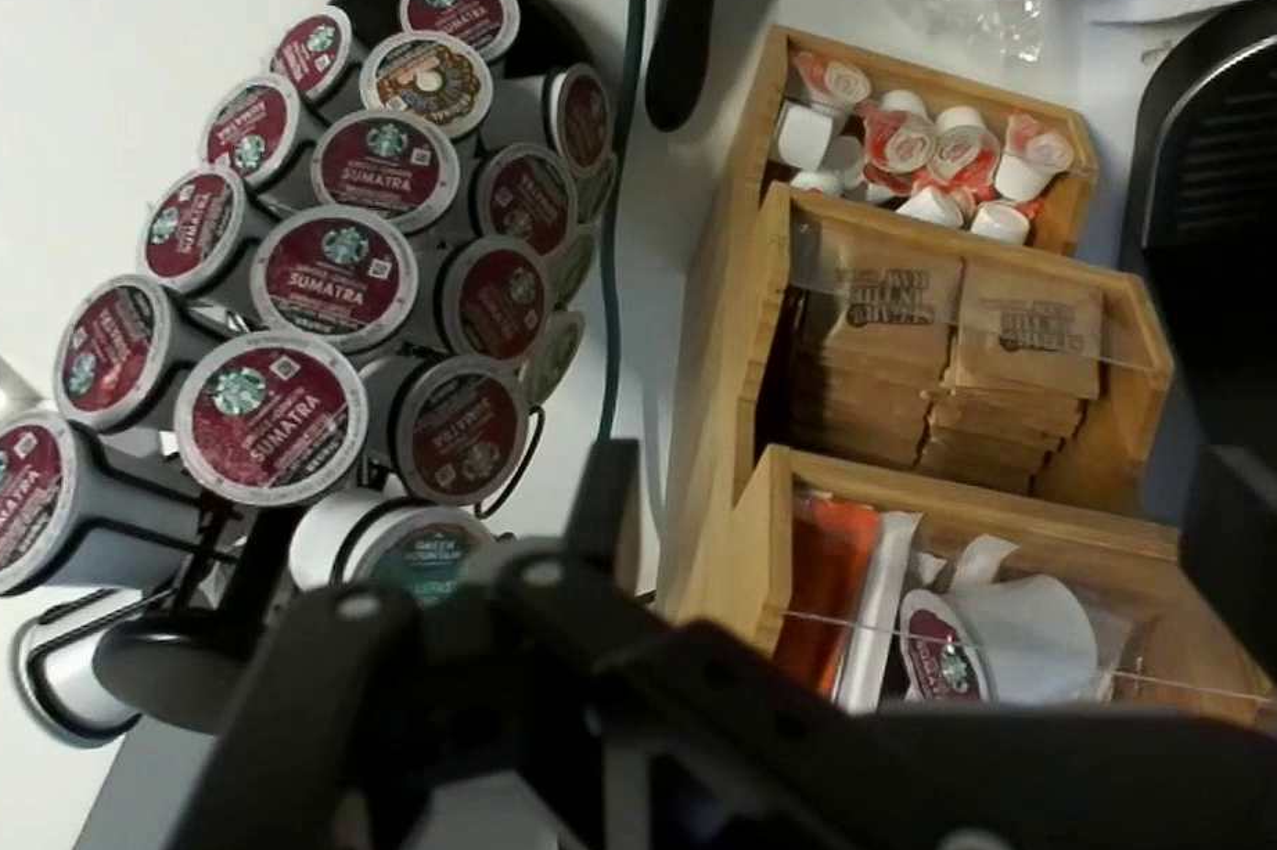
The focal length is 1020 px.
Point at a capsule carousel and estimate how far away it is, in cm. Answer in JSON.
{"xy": [338, 269], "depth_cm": 32.8}
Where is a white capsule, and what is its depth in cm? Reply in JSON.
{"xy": [1018, 636], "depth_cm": 30.9}
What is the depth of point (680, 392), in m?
0.551
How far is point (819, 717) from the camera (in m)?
0.086
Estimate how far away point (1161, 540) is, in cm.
33.8
